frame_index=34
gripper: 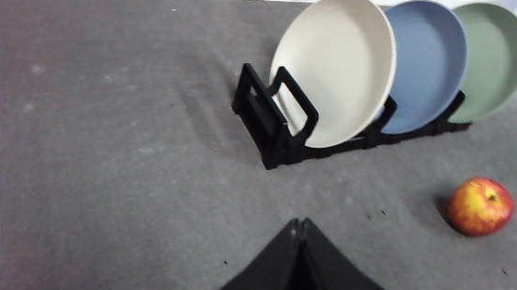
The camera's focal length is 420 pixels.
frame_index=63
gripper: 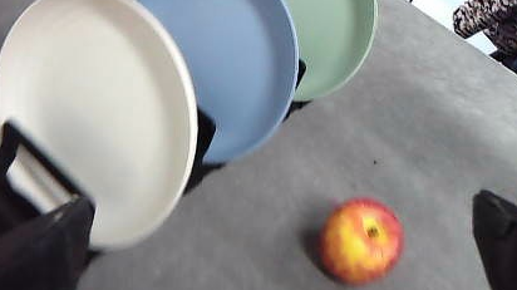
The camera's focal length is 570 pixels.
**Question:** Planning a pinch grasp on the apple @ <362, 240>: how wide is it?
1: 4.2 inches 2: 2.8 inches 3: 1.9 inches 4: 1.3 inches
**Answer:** 2: 2.8 inches

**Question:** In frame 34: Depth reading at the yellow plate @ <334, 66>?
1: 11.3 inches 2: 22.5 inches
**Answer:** 2: 22.5 inches

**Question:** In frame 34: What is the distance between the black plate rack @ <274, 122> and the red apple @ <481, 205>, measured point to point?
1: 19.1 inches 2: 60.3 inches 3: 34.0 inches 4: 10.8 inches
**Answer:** 4: 10.8 inches

